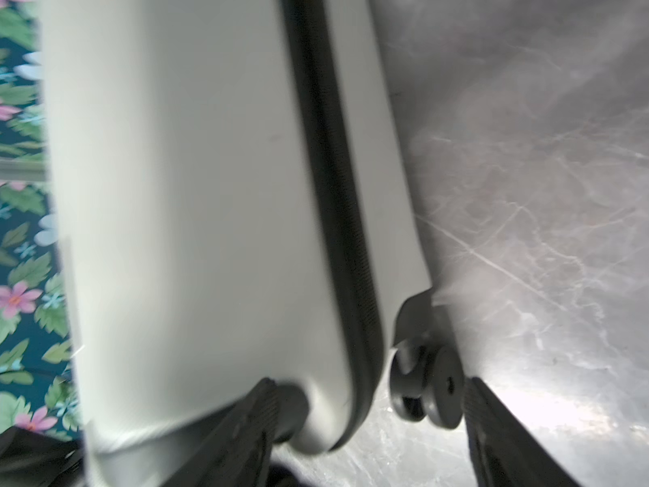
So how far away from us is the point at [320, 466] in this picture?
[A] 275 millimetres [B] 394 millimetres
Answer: B
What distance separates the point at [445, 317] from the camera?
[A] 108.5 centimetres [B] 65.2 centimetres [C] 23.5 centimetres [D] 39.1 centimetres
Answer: C
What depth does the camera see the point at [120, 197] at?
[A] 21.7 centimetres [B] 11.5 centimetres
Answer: B
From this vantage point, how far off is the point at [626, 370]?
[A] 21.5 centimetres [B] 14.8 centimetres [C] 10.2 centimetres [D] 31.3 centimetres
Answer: B
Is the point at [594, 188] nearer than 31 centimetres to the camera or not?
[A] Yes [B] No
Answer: A
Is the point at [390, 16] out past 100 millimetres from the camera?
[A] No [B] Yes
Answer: B
